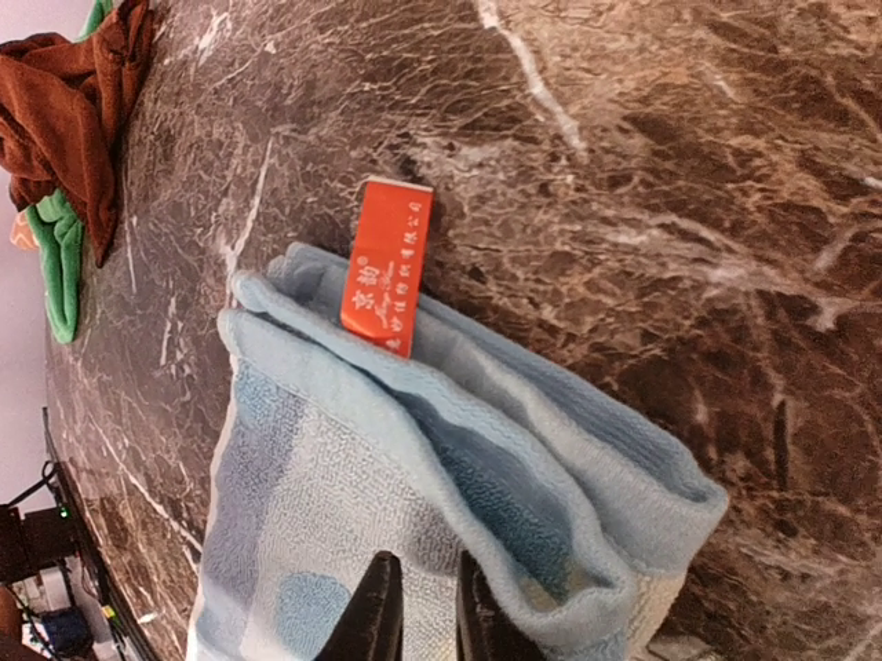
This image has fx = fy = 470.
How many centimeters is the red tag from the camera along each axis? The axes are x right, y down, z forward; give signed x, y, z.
(-1.0, -0.8, 9.9)

